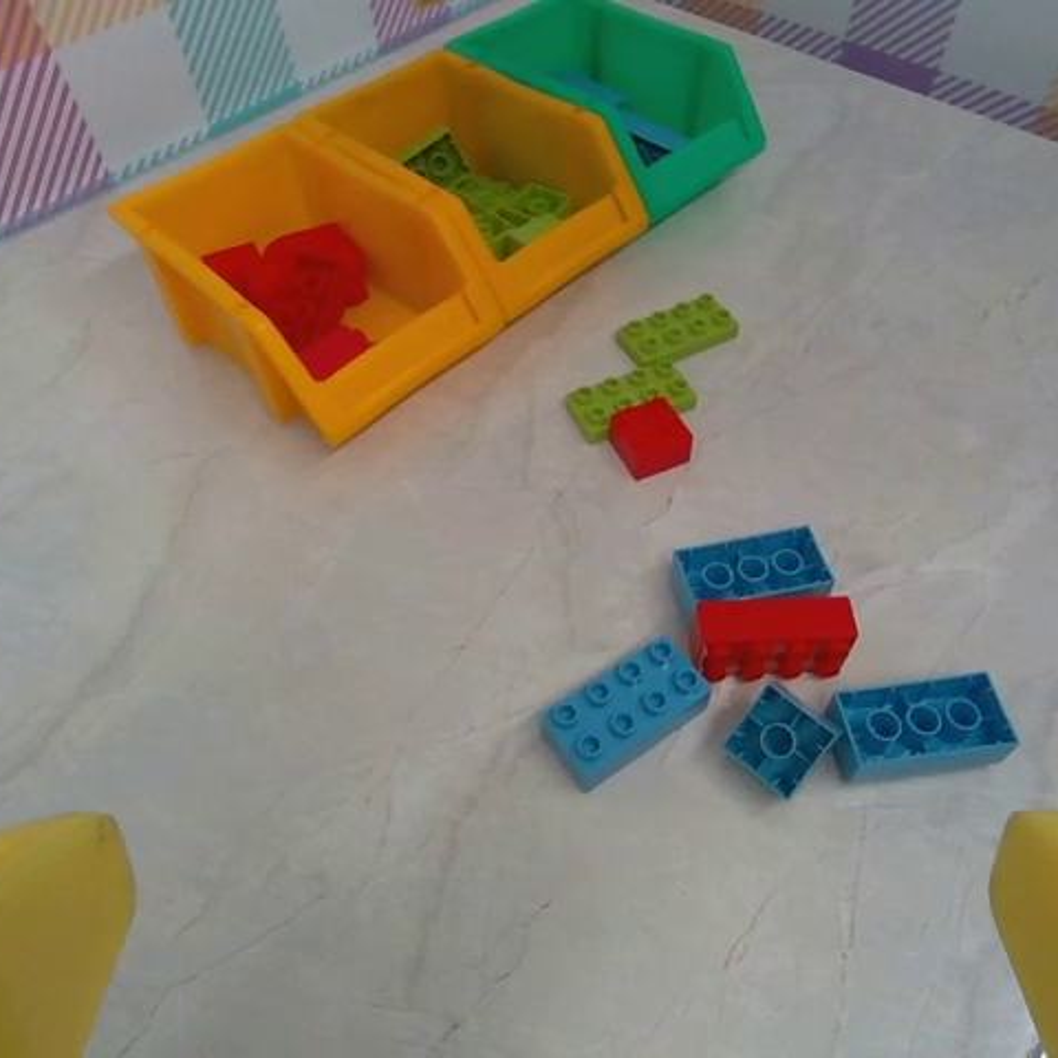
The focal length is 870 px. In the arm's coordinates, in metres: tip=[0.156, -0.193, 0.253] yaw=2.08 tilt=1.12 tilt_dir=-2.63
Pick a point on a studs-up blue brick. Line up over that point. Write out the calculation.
Studs-up blue brick: at (642, 699)
Spot straight below the gripper: below the picture
Error right in the picture ≈ 0.030 m
Error up in the picture ≈ 0.128 m
Picture right, in the arm's axes = (cos(yaw), sin(yaw)) = (cos(2.08), sin(2.08)) = (-0.487, 0.873)
Picture up, in the arm's axes = (-sin(yaw), cos(yaw)) = (-0.873, -0.487)
Move = error right × picture right + error up × picture up = 0.030 × (-0.487, 0.873) + 0.128 × (-0.873, -0.487) = (-0.126, -0.036) m
Goal = tip + move = (0.156, -0.193) + (-0.126, -0.036) = (0.030, -0.229) m
Distance to move = √((-0.126)² + (-0.036)²) = 0.131 m
Lined up already (within 0.02 m)? 0.131 ≥ 0.02, so no
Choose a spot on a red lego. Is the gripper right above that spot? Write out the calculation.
Red lego: at (803, 633)
Spot straight below the gripper: below the picture
Error right in the picture ≈ 0.096 m
Error up in the picture ≈ 0.152 m
Picture right, in the arm's axes = (cos(yaw), sin(yaw)) = (cos(2.08), sin(2.08)) = (-0.487, 0.873)
Picture up, in the arm's axes = (-sin(yaw), cos(yaw)) = (-0.873, -0.487)
Move = error right × picture right + error up × picture up = 0.096 × (-0.487, 0.873) + 0.152 × (-0.873, -0.487) = (-0.179, 0.010) m
Goal = tip + move = (0.156, -0.193) + (-0.179, 0.010) = (-0.023, -0.183) m
Distance to move = √((-0.179)² + 0.010²) = 0.179 m
Lined up (within 0.02 m)? 0.179 ≥ 0.02, so no
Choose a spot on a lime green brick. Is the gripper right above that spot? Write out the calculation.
Lime green brick: at (598, 402)
Spot straight below the gripper: below the picture
Error right in the picture ≈ 0.020 m
Error up in the picture ≈ 0.306 m
Picture right, in the arm's axes = (cos(yaw), sin(yaw)) = (cos(2.08), sin(2.08)) = (-0.487, 0.873)
Picture up, in the arm's axes = (-sin(yaw), cos(yaw)) = (-0.873, -0.487)
Move = error right × picture right + error up × picture up = 0.020 × (-0.487, 0.873) + 0.306 × (-0.873, -0.487) = (-0.277, -0.132) m
Goal = tip + move = (0.156, -0.193) + (-0.277, -0.132) = (-0.121, -0.325) m
Distance to move = √((-0.277)² + (-0.132)²) = 0.307 m
Lined up (within 0.02 m)? 0.307 ≥ 0.02, so no
